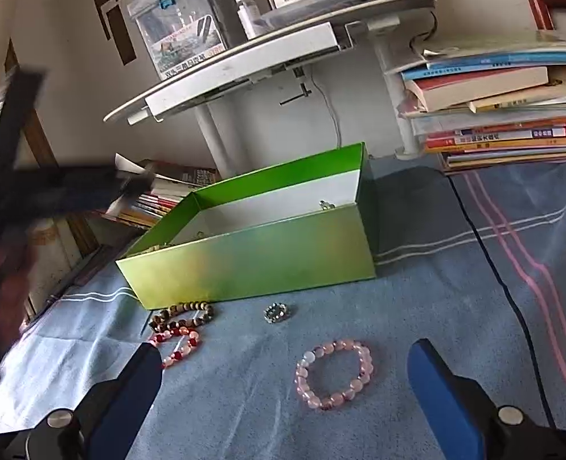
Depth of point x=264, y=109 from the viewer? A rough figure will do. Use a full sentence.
The z-distance from the camera to point x=264, y=109 is 67 cm.
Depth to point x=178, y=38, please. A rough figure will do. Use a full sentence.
From the lens, point x=178, y=38 is about 49 cm away.
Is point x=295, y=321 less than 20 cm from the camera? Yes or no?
No.
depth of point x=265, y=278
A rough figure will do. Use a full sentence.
The camera is separated from point x=265, y=278 by 33 cm.
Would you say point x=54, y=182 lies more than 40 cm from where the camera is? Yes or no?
No.
